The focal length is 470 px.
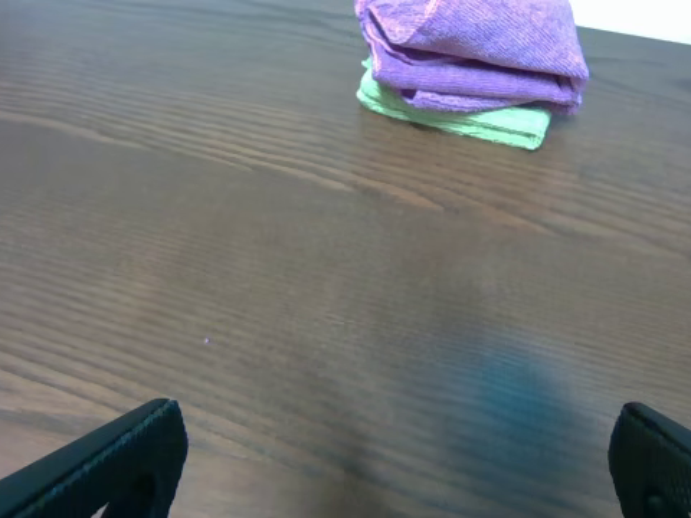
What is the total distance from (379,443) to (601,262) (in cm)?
17.8

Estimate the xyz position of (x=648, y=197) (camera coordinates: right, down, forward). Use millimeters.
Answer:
(219, -44, 316)

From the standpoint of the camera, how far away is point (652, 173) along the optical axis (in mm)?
334

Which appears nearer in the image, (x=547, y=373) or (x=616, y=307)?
(x=547, y=373)

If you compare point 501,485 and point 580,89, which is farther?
point 580,89

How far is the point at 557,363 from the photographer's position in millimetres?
233

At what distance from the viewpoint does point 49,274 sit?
27.9 cm

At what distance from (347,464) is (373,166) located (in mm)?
207

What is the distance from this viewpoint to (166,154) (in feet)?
1.14

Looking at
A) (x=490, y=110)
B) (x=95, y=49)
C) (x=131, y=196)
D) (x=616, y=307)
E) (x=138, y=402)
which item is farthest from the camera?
(x=95, y=49)

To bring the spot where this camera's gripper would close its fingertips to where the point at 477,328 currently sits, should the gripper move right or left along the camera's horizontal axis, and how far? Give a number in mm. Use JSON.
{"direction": "right", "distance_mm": 63}

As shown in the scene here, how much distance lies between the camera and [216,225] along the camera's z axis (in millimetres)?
302

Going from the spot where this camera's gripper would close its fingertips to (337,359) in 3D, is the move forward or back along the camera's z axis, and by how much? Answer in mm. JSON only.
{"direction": "forward", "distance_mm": 144}

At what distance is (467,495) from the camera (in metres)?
0.20

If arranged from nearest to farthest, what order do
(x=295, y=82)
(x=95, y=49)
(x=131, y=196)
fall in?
(x=131, y=196) < (x=295, y=82) < (x=95, y=49)

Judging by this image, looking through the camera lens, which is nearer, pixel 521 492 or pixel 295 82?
pixel 521 492

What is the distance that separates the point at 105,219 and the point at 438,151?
230mm

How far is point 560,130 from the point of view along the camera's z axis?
369mm

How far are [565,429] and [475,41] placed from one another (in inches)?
9.22

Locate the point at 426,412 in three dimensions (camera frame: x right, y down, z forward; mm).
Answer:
(39, 73, 219)

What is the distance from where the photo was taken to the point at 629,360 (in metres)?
0.23

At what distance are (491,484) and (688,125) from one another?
1.199ft

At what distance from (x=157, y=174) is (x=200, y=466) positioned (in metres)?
0.20

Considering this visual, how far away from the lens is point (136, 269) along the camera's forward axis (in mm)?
279

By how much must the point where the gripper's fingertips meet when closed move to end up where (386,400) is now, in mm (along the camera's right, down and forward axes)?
(11, 34, 129)

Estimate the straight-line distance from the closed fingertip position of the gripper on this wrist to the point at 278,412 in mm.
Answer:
139

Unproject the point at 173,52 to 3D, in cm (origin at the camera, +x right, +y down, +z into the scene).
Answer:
(-15.8, -19.1, 44.9)
